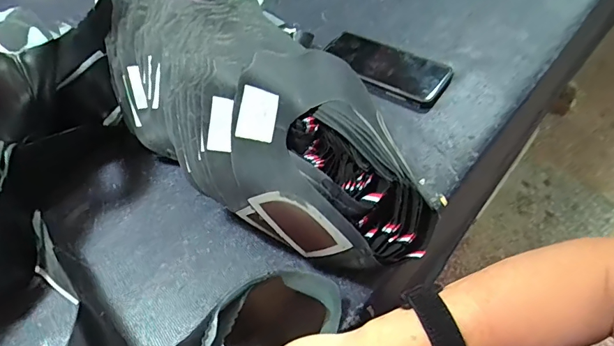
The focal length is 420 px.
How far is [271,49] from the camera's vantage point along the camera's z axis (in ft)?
1.351

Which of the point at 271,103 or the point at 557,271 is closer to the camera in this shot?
the point at 557,271

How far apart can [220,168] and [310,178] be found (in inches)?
2.97

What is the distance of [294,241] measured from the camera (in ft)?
1.157

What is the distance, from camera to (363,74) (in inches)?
21.15

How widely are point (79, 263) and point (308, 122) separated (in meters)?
0.247

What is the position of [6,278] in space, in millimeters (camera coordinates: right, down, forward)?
(-263, 93, 371)

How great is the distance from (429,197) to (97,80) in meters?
0.352

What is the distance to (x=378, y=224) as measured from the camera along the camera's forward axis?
34.8 cm

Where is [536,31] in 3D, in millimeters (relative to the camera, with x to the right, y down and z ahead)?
(311, -192, 574)

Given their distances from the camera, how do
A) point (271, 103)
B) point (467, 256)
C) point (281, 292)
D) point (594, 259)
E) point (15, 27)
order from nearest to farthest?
point (594, 259), point (281, 292), point (271, 103), point (15, 27), point (467, 256)

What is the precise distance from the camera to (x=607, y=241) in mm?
280

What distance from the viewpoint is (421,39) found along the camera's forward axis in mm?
593

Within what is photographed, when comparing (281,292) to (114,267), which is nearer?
(281,292)

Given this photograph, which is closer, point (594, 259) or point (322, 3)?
point (594, 259)

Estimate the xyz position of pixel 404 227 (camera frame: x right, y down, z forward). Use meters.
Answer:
(0.080, 0.044, 0.349)

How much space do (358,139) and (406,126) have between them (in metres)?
0.132

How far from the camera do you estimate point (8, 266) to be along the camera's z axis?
1.225 feet

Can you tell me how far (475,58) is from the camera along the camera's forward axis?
0.549m

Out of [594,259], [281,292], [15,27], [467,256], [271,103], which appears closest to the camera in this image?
[594,259]

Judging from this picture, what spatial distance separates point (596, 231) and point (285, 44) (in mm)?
1150

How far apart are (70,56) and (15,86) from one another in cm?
8.8

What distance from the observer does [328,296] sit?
0.341 meters
